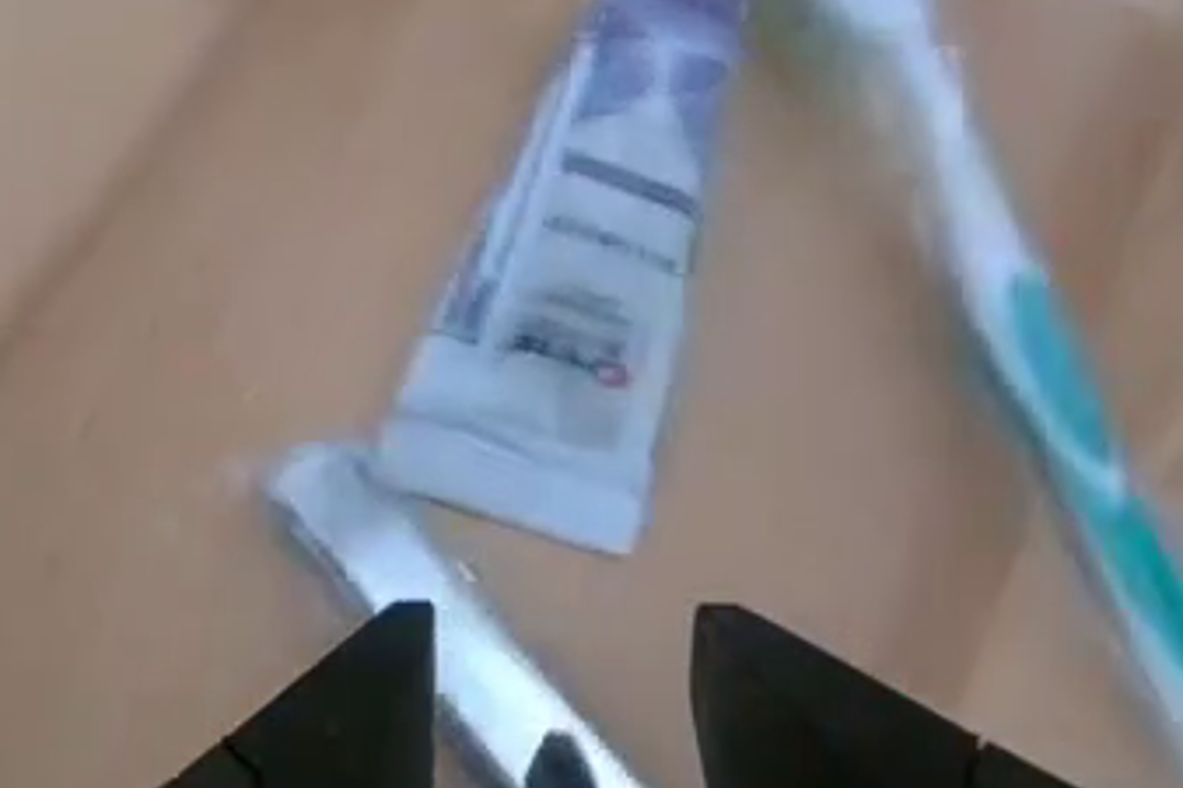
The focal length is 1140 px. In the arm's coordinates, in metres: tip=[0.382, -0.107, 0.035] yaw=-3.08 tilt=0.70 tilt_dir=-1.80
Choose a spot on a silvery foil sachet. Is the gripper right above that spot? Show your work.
Silvery foil sachet: at (477, 716)
Spot straight below the gripper: (492, 700)
Gap right in the picture ≈ -0.002 m
Gap up in the picture ≈ -0.002 m
Picture right, in the arm's axes = (cos(yaw), sin(yaw)) = (cos(-3.08), sin(-3.08)) = (-0.998, -0.062)
Picture up, in the arm's axes = (-sin(yaw), cos(yaw)) = (0.062, -0.998)
Move = gap right × picture right + gap up × picture up = -0.002 × (-0.998, -0.062) + (-0.002) × (0.062, -0.998) = (0.002, 0.002) m
Goal = tip + move = (0.382, -0.107) + (0.002, 0.002) = (0.384, -0.105) m
Distance to move = √(0.002² + 0.002²) = 0.003 m
Lined up (within 0.02 m)? 0.003 < 0.02, so yes
